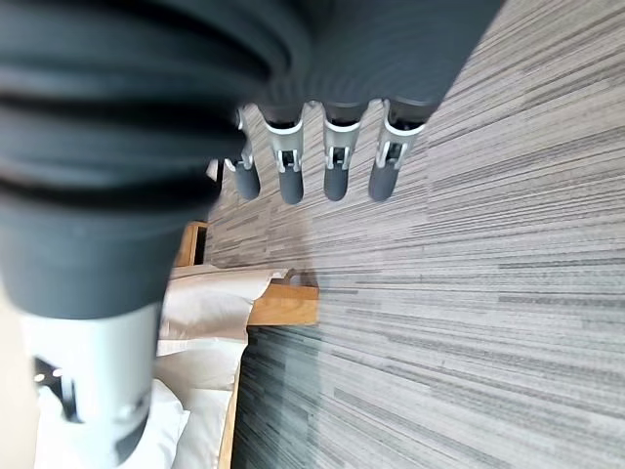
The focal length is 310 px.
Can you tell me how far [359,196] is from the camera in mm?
828

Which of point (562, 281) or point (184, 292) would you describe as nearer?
point (562, 281)

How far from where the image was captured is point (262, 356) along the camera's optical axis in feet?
3.871

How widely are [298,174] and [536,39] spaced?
59.9 centimetres

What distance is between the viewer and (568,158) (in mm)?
462

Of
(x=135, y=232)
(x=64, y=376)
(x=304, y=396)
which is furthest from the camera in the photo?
(x=304, y=396)

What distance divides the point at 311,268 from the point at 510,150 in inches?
23.55

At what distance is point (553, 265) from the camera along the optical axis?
0.468 meters

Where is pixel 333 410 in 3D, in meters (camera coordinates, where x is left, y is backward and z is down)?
(-0.097, -0.827, 0.434)

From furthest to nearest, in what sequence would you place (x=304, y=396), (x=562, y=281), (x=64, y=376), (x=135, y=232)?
(x=304, y=396)
(x=562, y=281)
(x=64, y=376)
(x=135, y=232)

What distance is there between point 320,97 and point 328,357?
2.830 ft

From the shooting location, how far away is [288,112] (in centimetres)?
12.2

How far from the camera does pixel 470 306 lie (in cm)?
56.4

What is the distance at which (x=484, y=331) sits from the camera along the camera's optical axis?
540 mm

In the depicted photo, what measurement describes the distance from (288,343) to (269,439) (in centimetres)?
35.4

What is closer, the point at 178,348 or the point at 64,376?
the point at 64,376

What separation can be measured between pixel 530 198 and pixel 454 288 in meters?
0.197

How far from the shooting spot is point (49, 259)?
0.064m

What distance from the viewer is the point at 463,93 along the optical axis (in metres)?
0.611

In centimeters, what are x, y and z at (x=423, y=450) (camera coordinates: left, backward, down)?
(-25.0, -61.0, 39.9)

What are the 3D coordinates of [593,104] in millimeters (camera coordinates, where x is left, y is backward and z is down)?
(-431, -440, -211)

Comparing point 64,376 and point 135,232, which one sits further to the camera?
point 64,376

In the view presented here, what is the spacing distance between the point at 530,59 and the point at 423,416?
0.679 meters
